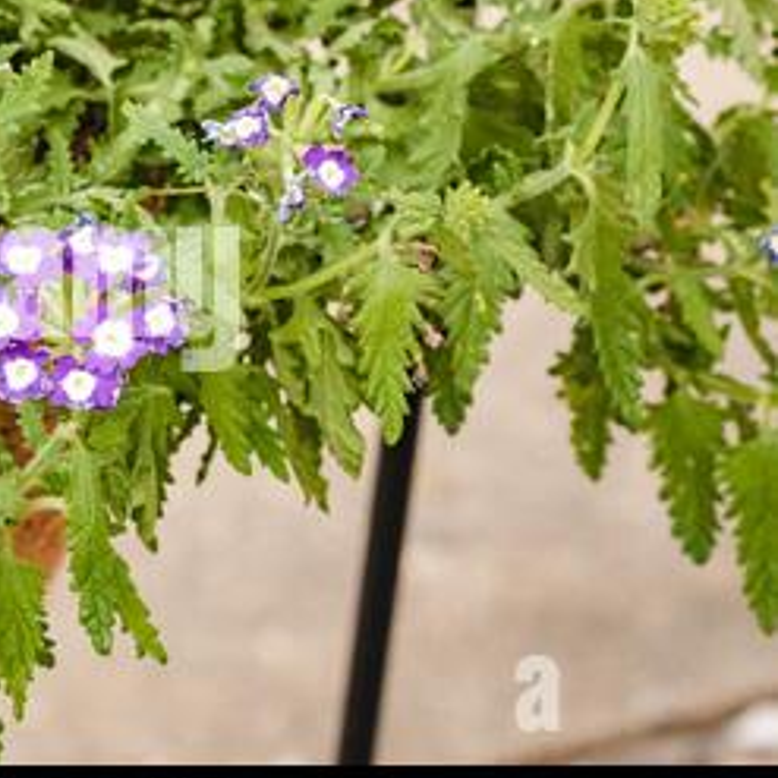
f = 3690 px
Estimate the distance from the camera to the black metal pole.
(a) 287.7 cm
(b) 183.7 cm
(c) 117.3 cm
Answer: c
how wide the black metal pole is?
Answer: 1.0 cm
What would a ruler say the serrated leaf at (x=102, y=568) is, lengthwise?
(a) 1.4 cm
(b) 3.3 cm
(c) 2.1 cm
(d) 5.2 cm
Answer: d
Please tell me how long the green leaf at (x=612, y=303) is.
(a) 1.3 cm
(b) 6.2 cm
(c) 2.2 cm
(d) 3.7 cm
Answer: b
